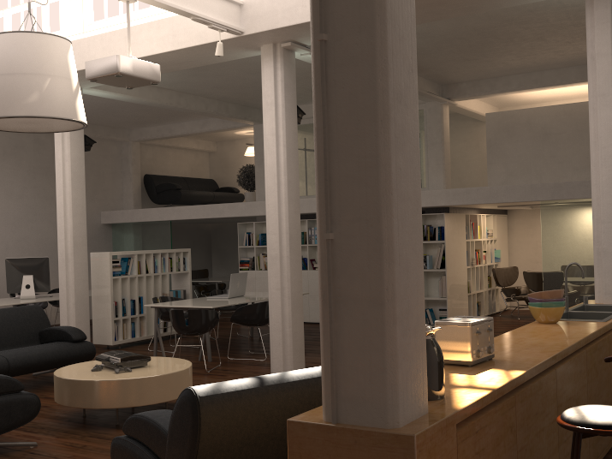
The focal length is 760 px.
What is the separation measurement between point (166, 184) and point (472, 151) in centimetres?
870

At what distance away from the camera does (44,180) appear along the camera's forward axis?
1970cm

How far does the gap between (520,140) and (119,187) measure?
1145 centimetres

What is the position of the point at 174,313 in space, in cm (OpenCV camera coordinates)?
(-208, 133, 1196)

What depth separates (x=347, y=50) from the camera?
358 centimetres

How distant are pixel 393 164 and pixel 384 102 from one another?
29 centimetres

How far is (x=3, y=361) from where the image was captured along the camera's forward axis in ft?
33.4

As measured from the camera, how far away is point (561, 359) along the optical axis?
18.3ft

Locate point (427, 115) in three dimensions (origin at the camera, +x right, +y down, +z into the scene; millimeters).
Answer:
(2714, -2551, 16988)

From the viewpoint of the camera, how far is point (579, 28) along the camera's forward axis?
40.8 ft

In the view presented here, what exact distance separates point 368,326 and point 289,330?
7.96 meters

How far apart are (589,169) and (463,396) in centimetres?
1279

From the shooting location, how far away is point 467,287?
56.9 feet

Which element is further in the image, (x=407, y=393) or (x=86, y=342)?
(x=86, y=342)

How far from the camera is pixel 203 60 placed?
12.4 metres

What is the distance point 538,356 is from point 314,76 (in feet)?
9.31

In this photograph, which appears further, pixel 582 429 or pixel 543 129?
pixel 543 129

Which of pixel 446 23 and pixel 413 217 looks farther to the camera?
pixel 446 23

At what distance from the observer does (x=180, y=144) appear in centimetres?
2369

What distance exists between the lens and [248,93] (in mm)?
17042

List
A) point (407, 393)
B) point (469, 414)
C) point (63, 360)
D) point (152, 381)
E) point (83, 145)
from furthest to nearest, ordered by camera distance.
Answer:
point (83, 145)
point (63, 360)
point (152, 381)
point (469, 414)
point (407, 393)

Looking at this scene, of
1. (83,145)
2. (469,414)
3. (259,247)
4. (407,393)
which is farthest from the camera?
(259,247)

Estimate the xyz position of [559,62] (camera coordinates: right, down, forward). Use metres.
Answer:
(4.94, -3.26, 14.86)
